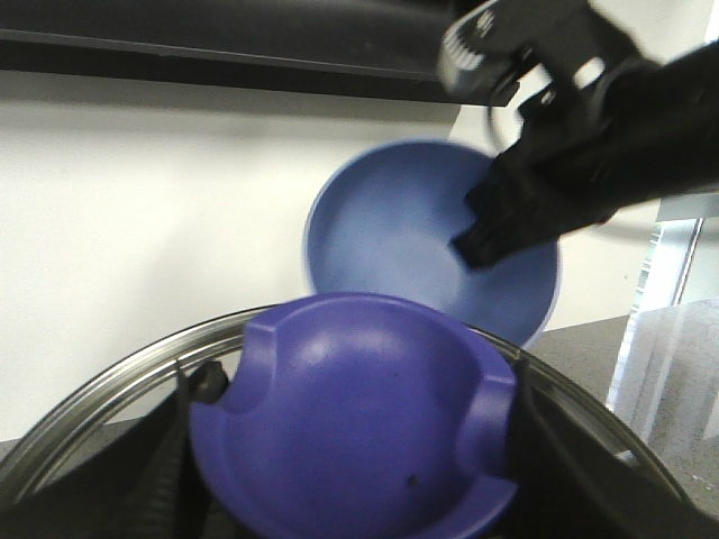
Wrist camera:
The estimated depth of the lighter blue bowl at 385,218 from the camera is 13.9 inches.
Relative to the jaws, the side-to-side position of the lighter blue bowl at 385,218 is 0.8 inches right.
